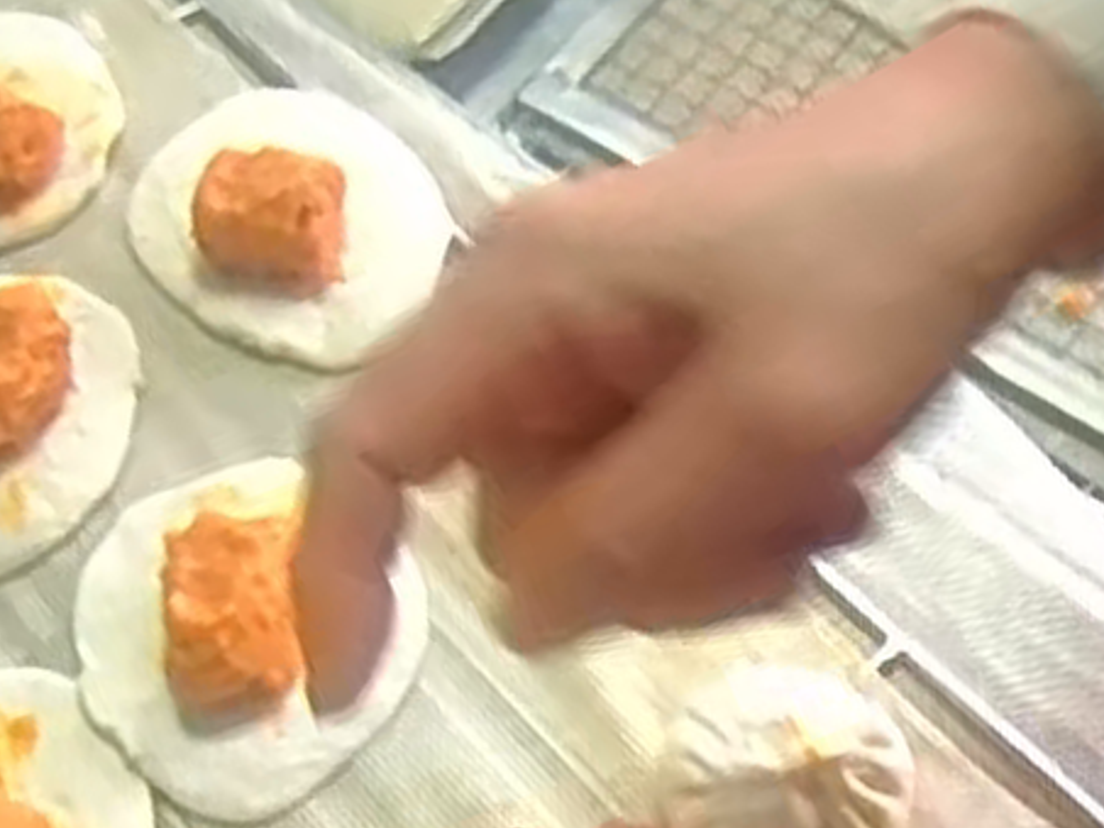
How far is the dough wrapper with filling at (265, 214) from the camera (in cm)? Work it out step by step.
Edges: (190, 122), (393, 328)
Actual size ≈ 8.2 cm
Apparent size = √((393 - 190)² + (328 - 122)²) = 289 px
Focal length ≈ 1930 px
Depth = focal length · actual size / apparent size = 1930 · 8.2 / 289 = 54.8 cm
